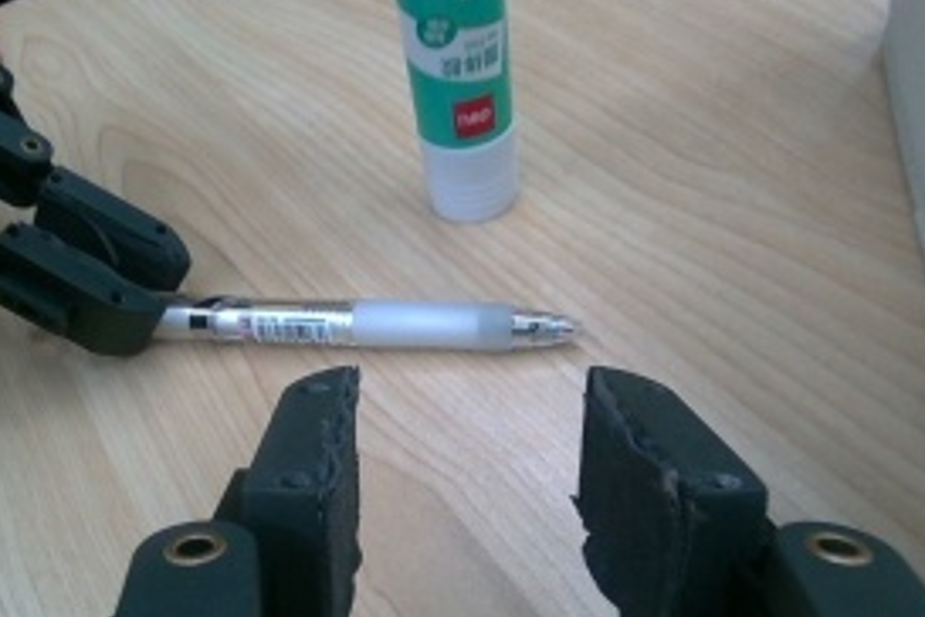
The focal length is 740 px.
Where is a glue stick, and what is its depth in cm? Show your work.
Location: (459, 93)
Edge pixels: (415, 101), (513, 94)
Size in pixels = sqrt((513 - 415)^2 + (101 - 94)^2) = 98 px
Physical size ≈ 2.4 cm
Depth = focal length * physical size / size in pixels = 740 * 2.4 / 98 = 18.1 cm
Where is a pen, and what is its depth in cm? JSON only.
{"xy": [374, 323], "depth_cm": 17.9}
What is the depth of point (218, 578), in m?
0.065
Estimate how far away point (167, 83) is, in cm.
27.9
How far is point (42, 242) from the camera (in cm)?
17.1
